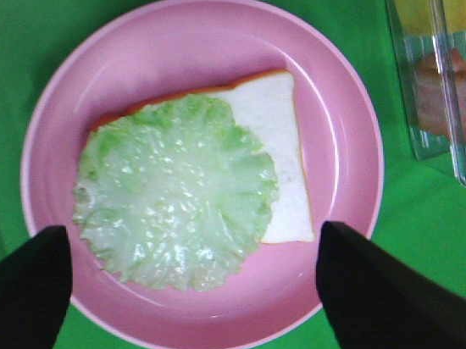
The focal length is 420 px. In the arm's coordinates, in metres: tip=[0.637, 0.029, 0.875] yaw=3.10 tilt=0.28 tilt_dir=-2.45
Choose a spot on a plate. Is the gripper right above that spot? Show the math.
Plate: pixel (179, 43)
Going straight down, the gripper lands at: (145, 164)
Gap right in the picture ≈ 0.021 m
Gap up in the picture ≈ 0.067 m
Picture right, in the arm's axes = (cos(yaw), sin(yaw)) = (cos(3.10), sin(3.10)) = (-0.999, 0.042)
Picture up, in the arm's axes = (-sin(yaw), cos(yaw)) = (-0.042, -0.999)
Move = gap right · picture right + gap up · picture up = 0.021 · (-0.999, 0.042) + 0.067 · (-0.042, -0.999) = (-0.024, -0.066) m
Target = tip + move = (0.637, 0.029) + (-0.024, -0.066) = (0.613, -0.037) m
Length of the move = √((-0.024)² + (-0.066)²) = 0.070 m
Lined up (within 0.02 m)? 0.070 ≥ 0.02, so no
